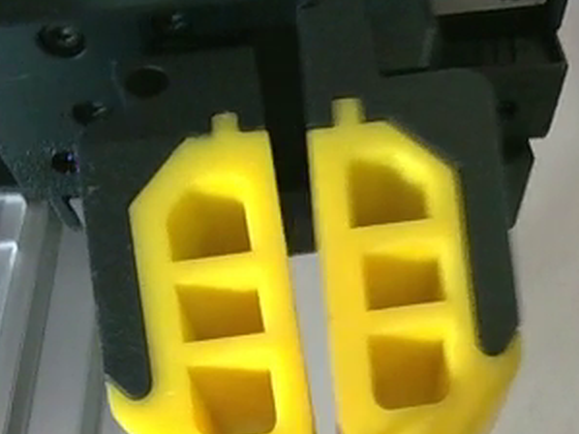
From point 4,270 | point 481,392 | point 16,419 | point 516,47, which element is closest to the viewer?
point 481,392

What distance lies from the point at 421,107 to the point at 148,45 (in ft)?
0.136

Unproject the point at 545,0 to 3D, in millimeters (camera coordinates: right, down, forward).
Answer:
(43, -36, 129)

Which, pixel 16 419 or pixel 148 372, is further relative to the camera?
pixel 16 419

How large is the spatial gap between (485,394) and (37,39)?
3.15 inches

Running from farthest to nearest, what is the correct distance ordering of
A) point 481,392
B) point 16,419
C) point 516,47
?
point 16,419, point 516,47, point 481,392

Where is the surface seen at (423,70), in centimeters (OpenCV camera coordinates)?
(1.9, -2.1, 11.1)

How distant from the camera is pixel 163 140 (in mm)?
107

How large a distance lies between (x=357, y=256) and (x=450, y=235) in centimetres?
1.3

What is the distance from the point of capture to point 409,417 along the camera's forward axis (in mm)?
94

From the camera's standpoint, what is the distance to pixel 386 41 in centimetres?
11.1

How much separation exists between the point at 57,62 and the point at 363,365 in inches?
2.50

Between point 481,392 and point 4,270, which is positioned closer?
point 481,392

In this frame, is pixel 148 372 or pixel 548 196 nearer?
pixel 148 372

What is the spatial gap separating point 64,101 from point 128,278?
0.122 feet

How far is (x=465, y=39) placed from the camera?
13.5 centimetres

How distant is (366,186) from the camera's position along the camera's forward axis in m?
0.107

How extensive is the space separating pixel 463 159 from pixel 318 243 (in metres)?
0.023

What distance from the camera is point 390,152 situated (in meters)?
0.104

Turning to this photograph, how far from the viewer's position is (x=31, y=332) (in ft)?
1.118

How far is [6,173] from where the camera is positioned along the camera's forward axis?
39.4cm

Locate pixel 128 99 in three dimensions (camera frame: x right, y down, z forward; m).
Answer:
(-0.023, -0.017, 0.117)

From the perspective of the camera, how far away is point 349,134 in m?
0.105
